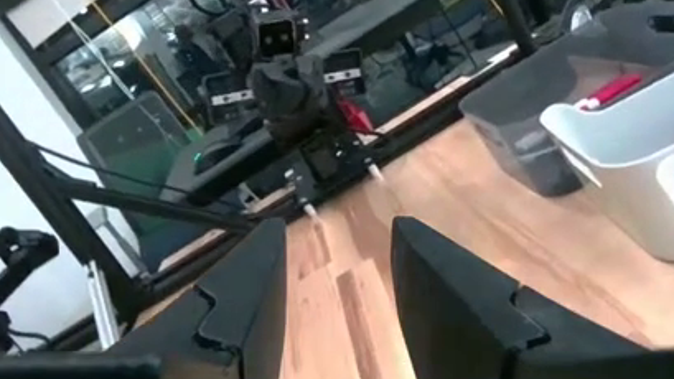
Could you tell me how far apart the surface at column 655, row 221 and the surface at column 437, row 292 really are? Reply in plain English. The Euclidean distance from the surface at column 655, row 221 to the surface at column 437, row 292 measures 31.1 cm.
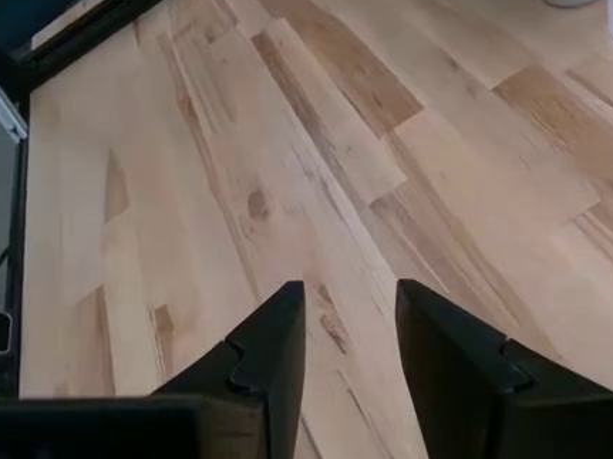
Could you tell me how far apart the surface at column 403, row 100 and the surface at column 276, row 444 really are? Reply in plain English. The Euclidean distance from the surface at column 403, row 100 to the surface at column 276, row 444 measures 33.9 cm.
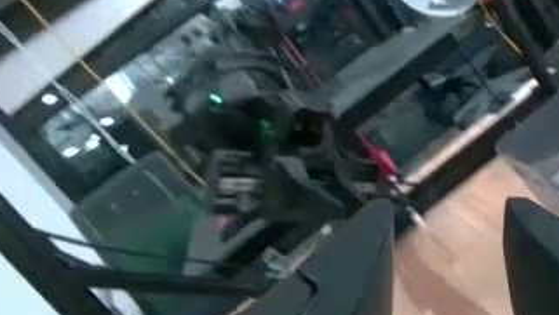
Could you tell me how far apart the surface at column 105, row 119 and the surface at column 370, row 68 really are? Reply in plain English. The Euclidean distance from the surface at column 105, row 119 to the surface at column 370, row 68 measures 270.6 cm.
